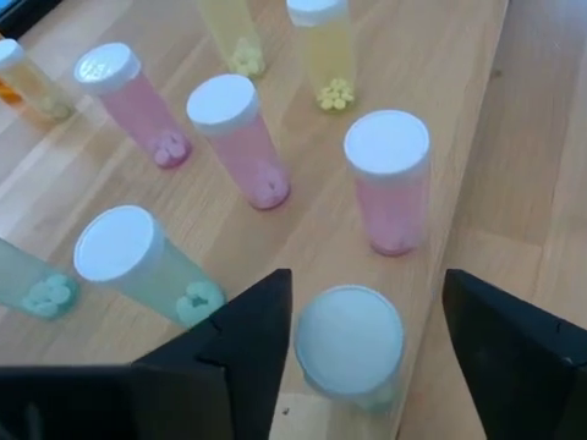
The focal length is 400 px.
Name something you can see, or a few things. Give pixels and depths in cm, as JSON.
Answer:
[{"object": "white-capped bottle", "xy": [351, 340], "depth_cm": 9.2}]

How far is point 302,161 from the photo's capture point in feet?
0.68

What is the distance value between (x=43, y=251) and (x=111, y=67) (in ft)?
0.53

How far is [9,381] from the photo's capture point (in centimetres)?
3.7

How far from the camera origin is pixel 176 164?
0.23 m

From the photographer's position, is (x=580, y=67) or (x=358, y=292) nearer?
(x=358, y=292)

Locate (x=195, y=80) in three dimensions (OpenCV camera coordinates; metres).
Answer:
(-0.063, -0.091, 0.265)

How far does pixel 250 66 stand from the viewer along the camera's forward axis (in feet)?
0.80

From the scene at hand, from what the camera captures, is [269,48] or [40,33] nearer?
[269,48]

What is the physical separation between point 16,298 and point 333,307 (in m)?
0.16

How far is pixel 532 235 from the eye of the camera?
20.1 cm

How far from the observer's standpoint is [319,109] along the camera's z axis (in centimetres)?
22.3

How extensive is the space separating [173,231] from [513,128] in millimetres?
211

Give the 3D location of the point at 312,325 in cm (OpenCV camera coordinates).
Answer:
(0.5, 2.6, 9.6)

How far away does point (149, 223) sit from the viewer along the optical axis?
128mm

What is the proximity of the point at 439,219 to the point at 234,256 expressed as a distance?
0.10 m

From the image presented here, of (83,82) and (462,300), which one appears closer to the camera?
(462,300)

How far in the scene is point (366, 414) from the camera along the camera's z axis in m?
0.14
